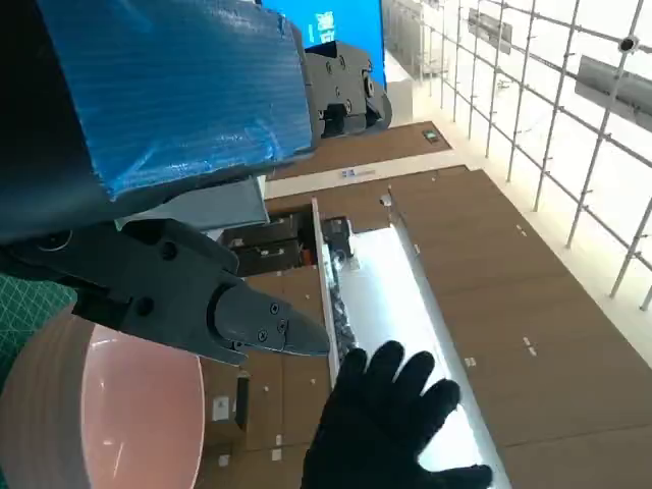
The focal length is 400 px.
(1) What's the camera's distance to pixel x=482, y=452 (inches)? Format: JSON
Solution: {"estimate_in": 72.5}
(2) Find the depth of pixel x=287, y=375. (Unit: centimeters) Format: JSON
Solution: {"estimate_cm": 211.7}
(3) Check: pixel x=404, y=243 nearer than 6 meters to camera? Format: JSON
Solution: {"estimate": true}
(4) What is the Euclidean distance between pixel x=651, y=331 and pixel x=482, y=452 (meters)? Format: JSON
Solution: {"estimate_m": 1.272}
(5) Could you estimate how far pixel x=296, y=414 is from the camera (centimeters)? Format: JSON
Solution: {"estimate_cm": 195.3}
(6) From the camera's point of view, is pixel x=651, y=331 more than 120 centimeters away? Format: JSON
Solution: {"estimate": true}
